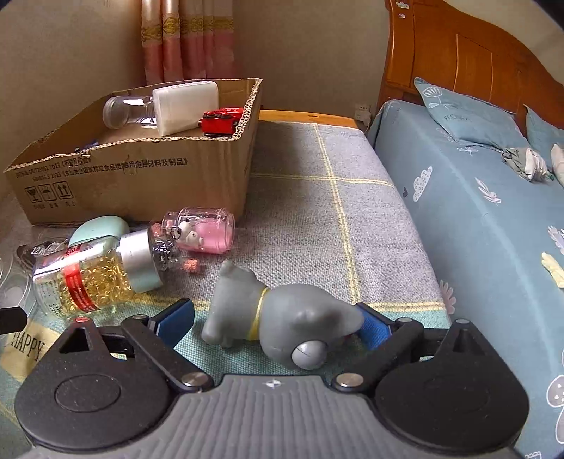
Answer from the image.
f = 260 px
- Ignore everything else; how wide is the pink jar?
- It measures about 3.3 centimetres.
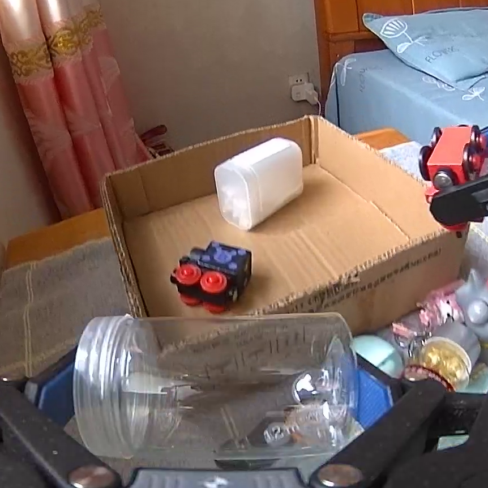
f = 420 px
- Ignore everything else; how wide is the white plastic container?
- It measures about 6.5 centimetres.
